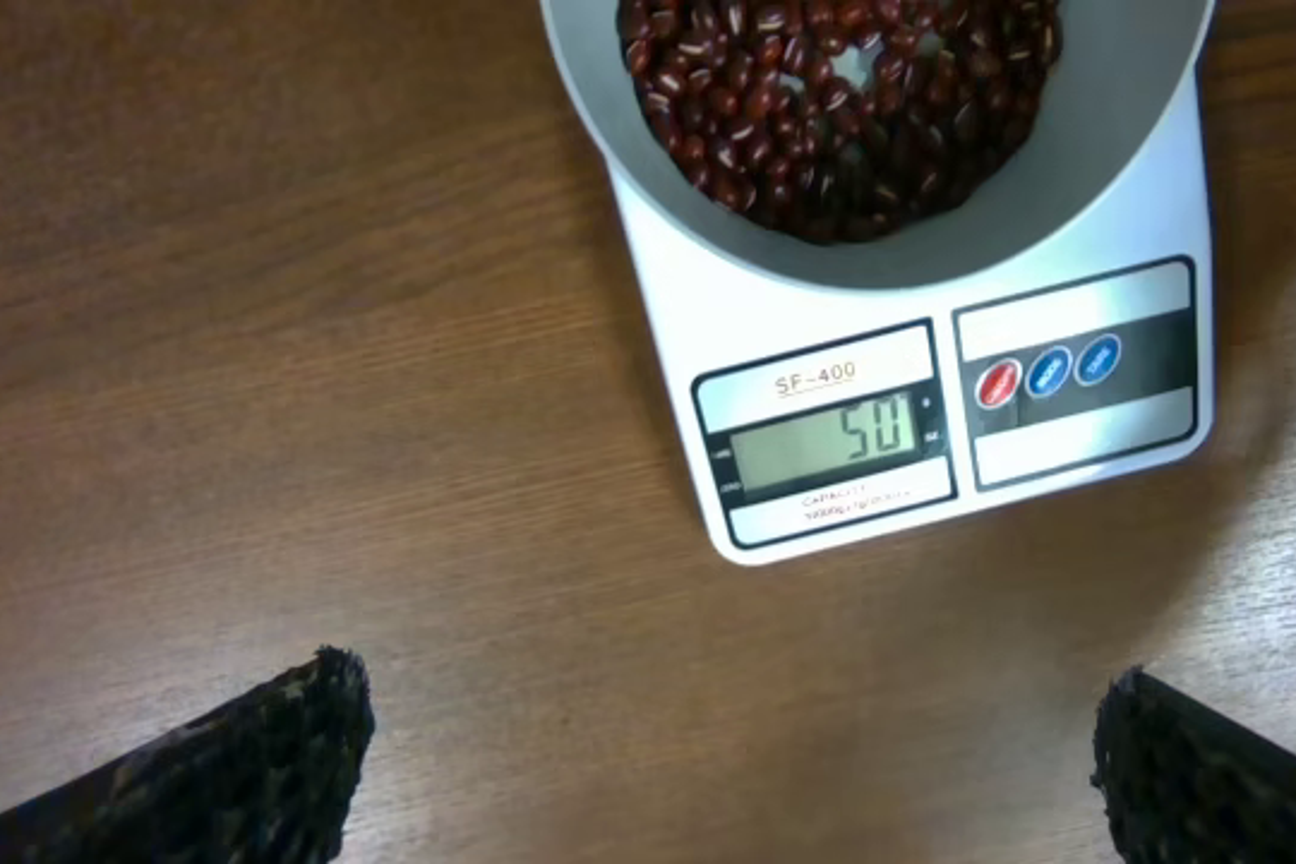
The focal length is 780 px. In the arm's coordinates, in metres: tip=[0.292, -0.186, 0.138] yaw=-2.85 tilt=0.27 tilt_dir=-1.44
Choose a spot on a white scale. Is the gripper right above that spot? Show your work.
White scale: pixel (886, 411)
Where the gripper would land: (725, 465)
Gap right in the picture ≈ 0.046 m
Gap up in the picture ≈ 0.017 m
Picture right, in the arm's axes = (cos(yaw), sin(yaw)) = (cos(-2.85), sin(-2.85)) = (-0.958, -0.287)
Picture up, in the arm's axes = (-sin(yaw), cos(yaw)) = (0.287, -0.958)
Move = gap right · picture right + gap up · picture up = 0.046 · (-0.958, -0.287) + 0.017 · (0.287, -0.958) = (-0.039, -0.029) m
Goal = tip + move = (0.292, -0.186) + (-0.039, -0.029) = (0.253, -0.215) m
Distance to move = √((-0.039)² + (-0.029)²) = 0.049 m
Lined up (within 0.02 m)? 0.049 ≥ 0.02, so no
